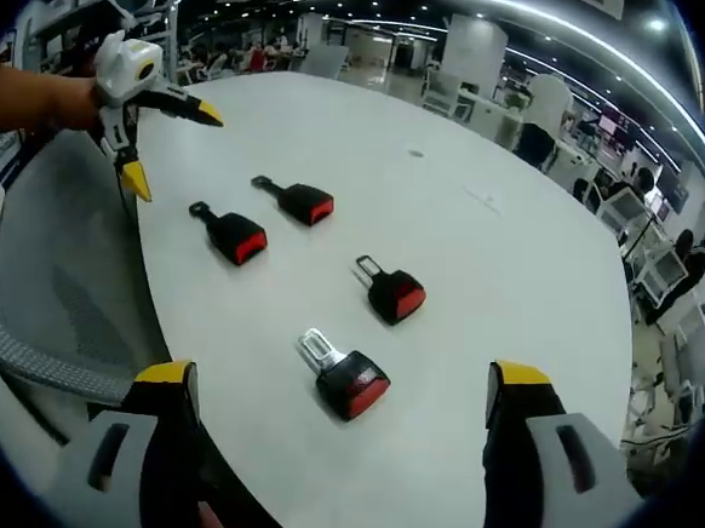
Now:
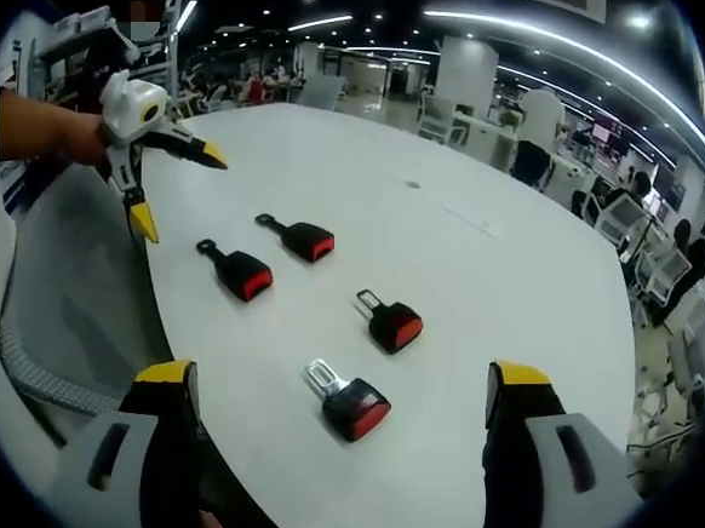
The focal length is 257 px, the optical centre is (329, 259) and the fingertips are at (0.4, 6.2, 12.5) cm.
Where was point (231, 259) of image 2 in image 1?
[224, 221]
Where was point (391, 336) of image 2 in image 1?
[392, 305]
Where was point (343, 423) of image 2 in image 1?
[338, 400]
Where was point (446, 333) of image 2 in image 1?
[449, 305]
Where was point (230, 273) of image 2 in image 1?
[222, 235]
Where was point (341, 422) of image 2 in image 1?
[336, 399]
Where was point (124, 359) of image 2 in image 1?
[112, 326]
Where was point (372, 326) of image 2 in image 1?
[371, 294]
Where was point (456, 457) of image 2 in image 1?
[457, 441]
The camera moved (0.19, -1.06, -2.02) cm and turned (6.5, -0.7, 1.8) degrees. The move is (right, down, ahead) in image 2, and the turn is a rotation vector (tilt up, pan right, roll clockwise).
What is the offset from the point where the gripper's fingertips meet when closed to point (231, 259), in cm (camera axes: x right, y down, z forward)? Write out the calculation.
In image 1: (224, 221)
Lens distortion: small
Corrected for the turn = (224, 221) rotated by (-6.5, 0.7, -1.8) degrees = (228, 254)
Disparity in y = 254 - 259 = -5 px, too small to triangulate
Depth ~ 33.4 cm
Right of the camera ~ -13.4 cm
Down from the camera ~ 0.1 cm
From the fingertips = (right, down, depth) - fingertips = (-13.4, 0.1, 33.4) - (0.4, 6.2, 12.5) = (-13.8, -6.1, 20.9) cm
If I closed now, would that point be between the fingertips? no
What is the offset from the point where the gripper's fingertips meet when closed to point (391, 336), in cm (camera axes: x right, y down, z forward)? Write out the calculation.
In image 1: (392, 305)
Lens distortion: small
Corrected for the turn = (392, 305) rotated by (-6.5, 0.7, -1.8) degrees = (399, 334)
Disparity in x = 399 - 391 = 8 px, too small to triangulate
Depth ~ 27.3 cm
Right of the camera ~ 7.0 cm
Down from the camera ~ 8.6 cm
From the fingertips = (right, down, depth) - fingertips = (7.0, 8.6, 27.3) - (0.4, 6.2, 12.5) = (6.6, 2.4, 14.8) cm
If I closed now, would that point be between the fingertips? no
